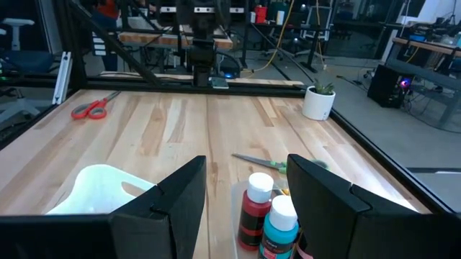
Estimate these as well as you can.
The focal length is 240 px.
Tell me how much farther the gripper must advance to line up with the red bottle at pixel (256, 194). 0.107 metres more.
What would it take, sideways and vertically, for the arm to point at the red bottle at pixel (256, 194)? Needs 0.017 metres right and 0.094 metres down to point at the red bottle at pixel (256, 194).
